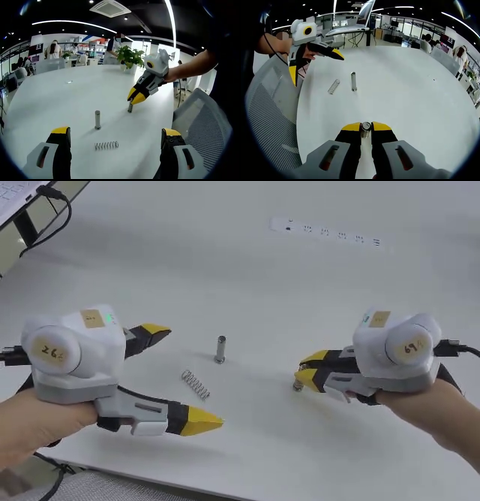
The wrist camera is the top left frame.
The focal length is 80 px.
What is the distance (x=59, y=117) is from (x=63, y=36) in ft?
17.506

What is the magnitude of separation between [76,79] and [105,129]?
46.6cm

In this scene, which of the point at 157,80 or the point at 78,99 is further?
the point at 78,99

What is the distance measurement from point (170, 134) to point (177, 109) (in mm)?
312

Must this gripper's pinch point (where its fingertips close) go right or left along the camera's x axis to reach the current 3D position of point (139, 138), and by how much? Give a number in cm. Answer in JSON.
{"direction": "right", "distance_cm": 5.4}

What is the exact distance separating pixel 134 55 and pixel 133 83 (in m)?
0.386

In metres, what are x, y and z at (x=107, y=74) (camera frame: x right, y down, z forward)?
(-0.099, -0.167, 0.722)

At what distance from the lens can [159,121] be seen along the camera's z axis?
0.243 metres

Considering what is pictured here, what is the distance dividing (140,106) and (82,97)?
0.822 ft

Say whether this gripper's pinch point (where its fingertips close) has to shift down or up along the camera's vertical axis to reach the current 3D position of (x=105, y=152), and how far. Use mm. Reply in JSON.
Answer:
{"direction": "down", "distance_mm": 71}

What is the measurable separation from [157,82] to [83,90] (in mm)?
334

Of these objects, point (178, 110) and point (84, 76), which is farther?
point (84, 76)

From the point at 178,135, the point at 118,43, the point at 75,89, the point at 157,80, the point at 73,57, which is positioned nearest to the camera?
the point at 178,135

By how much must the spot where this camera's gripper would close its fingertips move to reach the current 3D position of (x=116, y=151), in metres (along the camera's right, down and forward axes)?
(-0.006, 0.071, 0.024)

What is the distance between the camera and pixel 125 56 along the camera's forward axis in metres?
0.802

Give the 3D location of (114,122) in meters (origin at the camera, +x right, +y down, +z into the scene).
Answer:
(-0.012, 0.089, 0.221)

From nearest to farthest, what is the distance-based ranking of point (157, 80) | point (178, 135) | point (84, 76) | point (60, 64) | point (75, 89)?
point (178, 135)
point (157, 80)
point (75, 89)
point (84, 76)
point (60, 64)

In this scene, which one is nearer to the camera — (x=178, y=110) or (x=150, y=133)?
(x=150, y=133)

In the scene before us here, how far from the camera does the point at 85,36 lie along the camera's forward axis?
3783 millimetres

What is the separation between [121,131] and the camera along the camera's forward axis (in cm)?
19.4

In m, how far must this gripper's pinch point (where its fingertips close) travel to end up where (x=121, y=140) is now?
0.079

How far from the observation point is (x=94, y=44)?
3267mm

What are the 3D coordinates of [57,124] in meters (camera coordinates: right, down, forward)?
(-0.175, 0.092, 0.163)

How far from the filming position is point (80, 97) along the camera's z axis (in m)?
0.317

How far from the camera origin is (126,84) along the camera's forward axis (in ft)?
1.750

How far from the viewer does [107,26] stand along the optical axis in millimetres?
3578

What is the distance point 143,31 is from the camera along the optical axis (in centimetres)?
359.5
